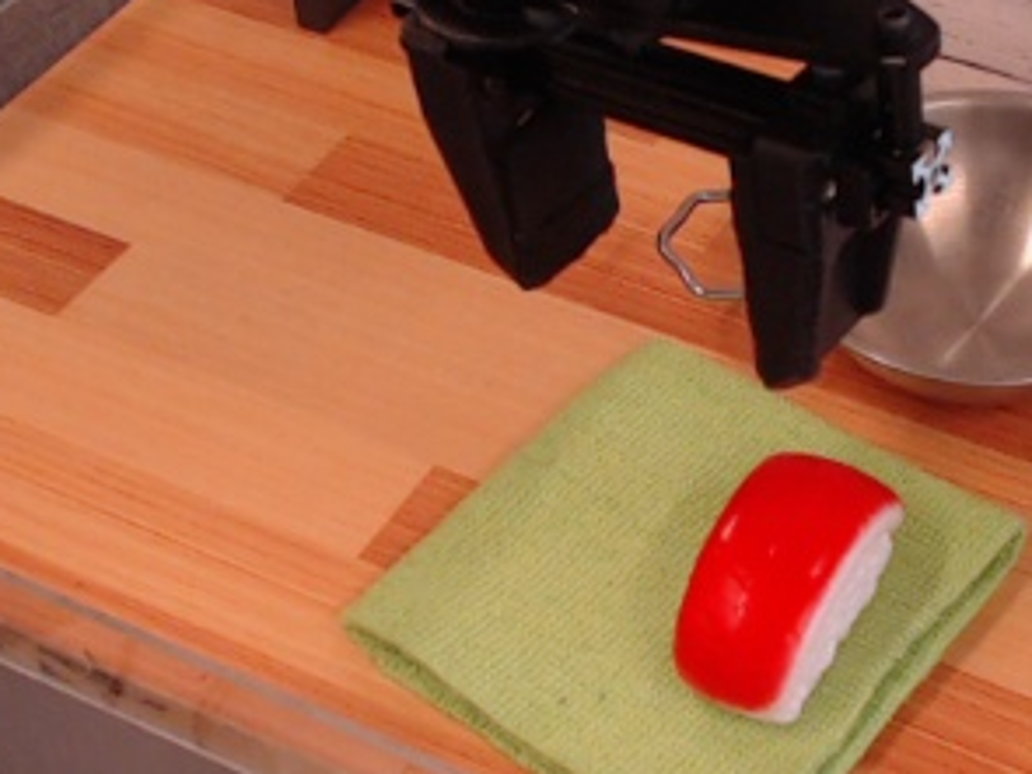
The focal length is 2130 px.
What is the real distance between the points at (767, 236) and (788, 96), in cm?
2.1
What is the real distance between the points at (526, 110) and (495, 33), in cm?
1.6
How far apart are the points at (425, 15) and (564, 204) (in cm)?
4.5
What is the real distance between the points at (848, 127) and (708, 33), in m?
0.024
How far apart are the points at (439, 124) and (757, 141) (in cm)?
6.7
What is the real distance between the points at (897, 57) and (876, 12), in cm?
1.2
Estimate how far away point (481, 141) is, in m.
0.342
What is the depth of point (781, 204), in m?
0.307
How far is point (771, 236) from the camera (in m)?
0.313
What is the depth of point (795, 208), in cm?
30.6
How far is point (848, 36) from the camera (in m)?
0.294
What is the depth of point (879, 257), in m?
0.340
